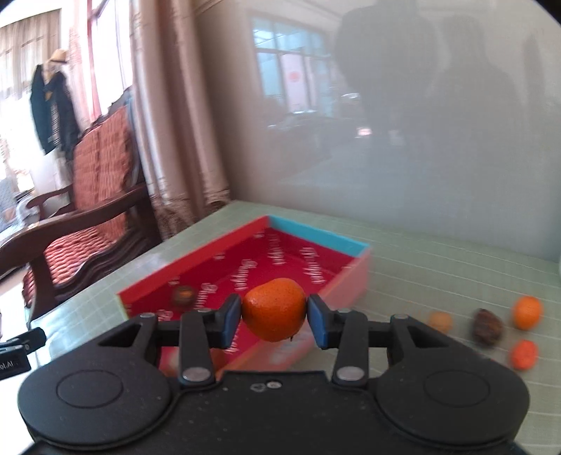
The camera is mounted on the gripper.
- Of the spot at pixel (168, 88) and the box at pixel (315, 236), which one is farther from the camera?
- The spot at pixel (168, 88).
- The spot at pixel (366, 157) or the spot at pixel (421, 135): which one is nearer the camera?
- The spot at pixel (421, 135).
- Tell me which of the spot at pixel (149, 252) and the spot at pixel (495, 224) is more distant from the lens.
- The spot at pixel (149, 252).
